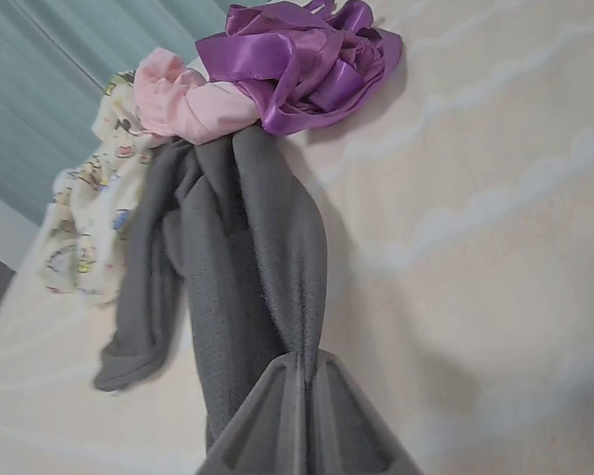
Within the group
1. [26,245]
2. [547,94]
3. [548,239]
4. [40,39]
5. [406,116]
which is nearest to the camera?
[548,239]

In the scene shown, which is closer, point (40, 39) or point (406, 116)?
point (406, 116)

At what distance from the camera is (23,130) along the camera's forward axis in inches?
60.08

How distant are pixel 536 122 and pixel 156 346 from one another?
0.252m

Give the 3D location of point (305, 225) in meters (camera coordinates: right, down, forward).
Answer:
(0.004, -0.005, 0.141)

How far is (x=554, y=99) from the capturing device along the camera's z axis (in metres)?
0.115

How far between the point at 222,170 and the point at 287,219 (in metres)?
0.082

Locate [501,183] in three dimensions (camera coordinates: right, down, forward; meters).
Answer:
(0.090, -0.022, 0.117)

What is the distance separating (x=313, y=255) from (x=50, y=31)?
6.376 ft

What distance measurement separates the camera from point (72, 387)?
0.246 m

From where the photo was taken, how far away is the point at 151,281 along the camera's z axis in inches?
7.75

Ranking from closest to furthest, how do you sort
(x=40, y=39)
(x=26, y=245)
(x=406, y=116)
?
1. (x=406, y=116)
2. (x=40, y=39)
3. (x=26, y=245)

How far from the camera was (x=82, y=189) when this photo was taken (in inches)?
10.37

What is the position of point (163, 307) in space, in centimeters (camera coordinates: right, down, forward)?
(-8.8, 4.8, 19.3)

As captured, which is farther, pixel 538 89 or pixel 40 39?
pixel 40 39

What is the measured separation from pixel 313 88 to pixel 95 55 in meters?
1.727

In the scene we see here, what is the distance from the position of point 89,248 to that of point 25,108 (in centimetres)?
208.4

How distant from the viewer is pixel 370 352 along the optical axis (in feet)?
0.383

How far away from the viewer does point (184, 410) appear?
0.156m

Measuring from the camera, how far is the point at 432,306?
0.366 ft

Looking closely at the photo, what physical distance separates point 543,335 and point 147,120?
0.319 m

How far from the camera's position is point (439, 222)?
0.419 feet
